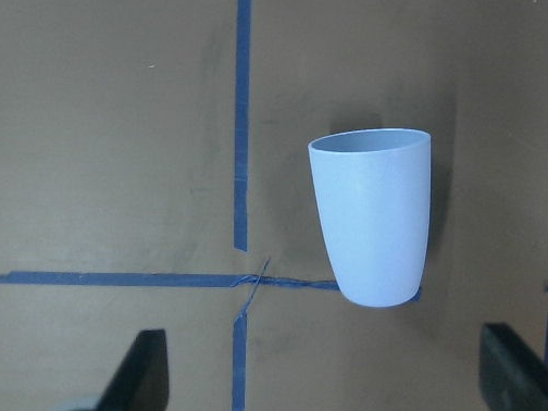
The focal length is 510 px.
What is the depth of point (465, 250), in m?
0.373
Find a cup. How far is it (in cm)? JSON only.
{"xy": [371, 173], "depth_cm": 29.7}
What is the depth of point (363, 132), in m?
0.363
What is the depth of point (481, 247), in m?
0.372
